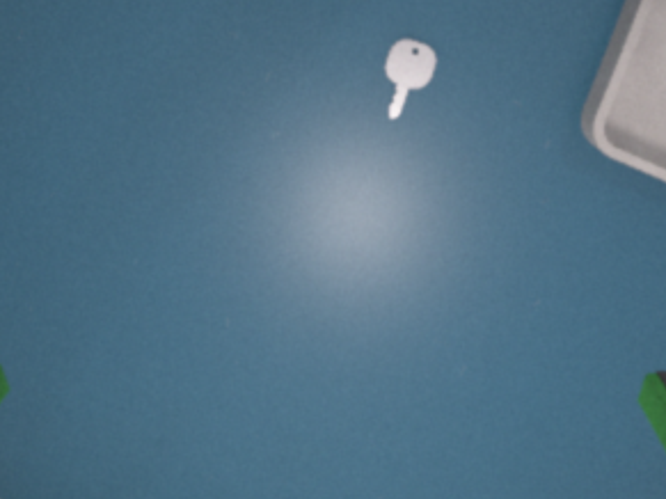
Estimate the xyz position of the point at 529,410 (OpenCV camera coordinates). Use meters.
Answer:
(0.147, 0.121, 0.397)

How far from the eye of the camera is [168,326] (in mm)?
387

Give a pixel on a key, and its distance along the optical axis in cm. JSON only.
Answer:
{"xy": [408, 69], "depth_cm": 30.0}

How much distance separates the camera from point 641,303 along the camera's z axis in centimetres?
35.3

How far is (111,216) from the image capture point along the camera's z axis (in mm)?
354

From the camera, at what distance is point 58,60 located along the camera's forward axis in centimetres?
31.2

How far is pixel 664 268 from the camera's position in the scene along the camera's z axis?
1.117ft

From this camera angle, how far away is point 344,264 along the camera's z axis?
35.6cm

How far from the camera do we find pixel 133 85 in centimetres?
31.7

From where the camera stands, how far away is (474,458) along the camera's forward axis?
0.421 metres

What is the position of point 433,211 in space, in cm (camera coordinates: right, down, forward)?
(6.0, -2.3, 33.7)
